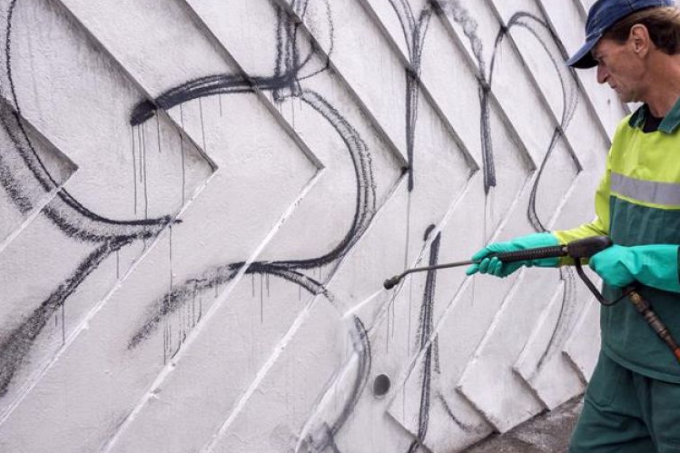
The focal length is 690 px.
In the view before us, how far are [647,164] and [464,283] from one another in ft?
3.99

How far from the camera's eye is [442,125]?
2857 mm

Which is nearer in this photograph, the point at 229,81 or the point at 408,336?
the point at 229,81

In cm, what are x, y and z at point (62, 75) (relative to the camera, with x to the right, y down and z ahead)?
(-79, -43, 200)

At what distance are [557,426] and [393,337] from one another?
3.89ft

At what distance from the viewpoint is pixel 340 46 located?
2511 mm

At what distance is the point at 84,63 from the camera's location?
2037 mm

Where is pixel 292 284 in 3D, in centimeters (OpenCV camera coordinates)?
(-17, 21, 250)

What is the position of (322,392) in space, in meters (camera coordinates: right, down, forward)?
(-0.07, 0.64, 2.65)

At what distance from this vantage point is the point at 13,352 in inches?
78.0

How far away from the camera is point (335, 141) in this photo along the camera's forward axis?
2.54 m

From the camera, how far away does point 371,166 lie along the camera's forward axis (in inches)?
105

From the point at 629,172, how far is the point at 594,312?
1812 mm

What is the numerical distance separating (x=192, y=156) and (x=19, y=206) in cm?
53

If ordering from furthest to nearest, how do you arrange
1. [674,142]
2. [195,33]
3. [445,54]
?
[445,54] → [195,33] → [674,142]

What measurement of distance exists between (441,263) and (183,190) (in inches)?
46.6

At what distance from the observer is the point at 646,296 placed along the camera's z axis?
1975mm

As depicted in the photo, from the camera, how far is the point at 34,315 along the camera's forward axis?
2.01 m

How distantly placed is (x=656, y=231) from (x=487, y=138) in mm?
1221

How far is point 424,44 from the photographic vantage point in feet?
9.05

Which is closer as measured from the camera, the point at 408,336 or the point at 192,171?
the point at 192,171

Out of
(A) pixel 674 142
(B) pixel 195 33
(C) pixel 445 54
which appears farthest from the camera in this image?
(C) pixel 445 54

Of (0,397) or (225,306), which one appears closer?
(0,397)
